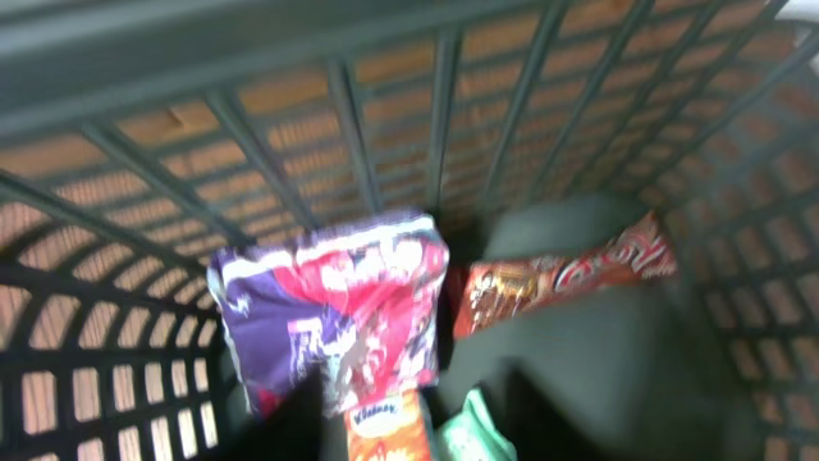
<question>Would the gripper still be short of the green packet @ (470, 439) after advancing 23 cm in the direction it points? Return JSON.</question>
<answer>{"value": false}</answer>
<question>Sideways, where's the green packet @ (470, 439) compared to the fingertips (centimeters)? Return JSON. Positive means right.</question>
<answer>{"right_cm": 3.7}</answer>
<question>How far should the end effector advance along its axis to be level with the red snack packet @ (495, 290) (centimeters)? Return JSON.</question>
<answer>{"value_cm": 17.6}</answer>
<question>By how much, and which way, is the orange-red packet @ (385, 424) off to the side of the gripper (centimeters)? Return JSON. Positive means right.</question>
<answer>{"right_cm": -1.6}</answer>
<question>Report the distance the orange-red packet @ (385, 424) lies ahead of the fingertips along the gripper's heading. Answer in centimeters. Return JSON.</question>
<answer>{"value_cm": 10.3}</answer>
<question>is it lined up with the red snack packet @ (495, 290) within 5 cm or not
Return JSON.</question>
<answer>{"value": false}</answer>
<question>Using the camera on the wrist, should the hand be nudged up or down to point right at the orange-red packet @ (385, 424)? Return JSON.</question>
<answer>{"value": "down"}</answer>
<question>by how far is the green packet @ (470, 439) above or below the gripper axis in the wrist cam image
Answer in centimeters. Return JSON. Count down as positive.</question>
<answer>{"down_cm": 16.6}</answer>
